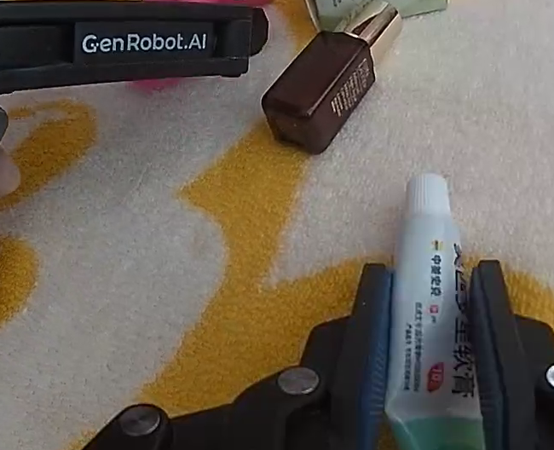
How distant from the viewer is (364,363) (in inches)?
3.44

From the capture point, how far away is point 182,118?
18.9cm

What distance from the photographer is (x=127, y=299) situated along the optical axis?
0.155 metres

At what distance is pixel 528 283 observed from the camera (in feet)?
0.390

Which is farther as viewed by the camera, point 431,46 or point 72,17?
point 431,46

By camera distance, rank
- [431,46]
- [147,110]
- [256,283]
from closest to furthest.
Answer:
[256,283]
[431,46]
[147,110]

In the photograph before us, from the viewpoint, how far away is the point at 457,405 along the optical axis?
97mm

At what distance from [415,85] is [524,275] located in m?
0.075

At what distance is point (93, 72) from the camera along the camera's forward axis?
11.8cm

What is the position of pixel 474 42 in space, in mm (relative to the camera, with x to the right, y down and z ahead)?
(68, -64, 166)

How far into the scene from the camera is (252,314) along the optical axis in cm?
14.0

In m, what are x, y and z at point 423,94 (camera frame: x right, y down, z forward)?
(0.047, -0.042, 0.160)

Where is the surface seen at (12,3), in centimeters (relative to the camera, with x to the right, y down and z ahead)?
(-6.2, -4.4, 9.9)

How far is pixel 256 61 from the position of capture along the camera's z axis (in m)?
0.194

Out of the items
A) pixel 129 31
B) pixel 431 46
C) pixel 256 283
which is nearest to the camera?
pixel 129 31

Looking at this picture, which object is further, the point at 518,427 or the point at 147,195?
the point at 147,195

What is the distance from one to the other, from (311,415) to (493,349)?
3.4 cm

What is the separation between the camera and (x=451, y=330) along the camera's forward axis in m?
0.106

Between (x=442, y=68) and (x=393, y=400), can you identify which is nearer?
(x=393, y=400)

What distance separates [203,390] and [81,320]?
50mm

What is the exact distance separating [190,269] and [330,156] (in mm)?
55

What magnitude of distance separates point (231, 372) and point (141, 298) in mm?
38

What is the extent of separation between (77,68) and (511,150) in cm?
12.0
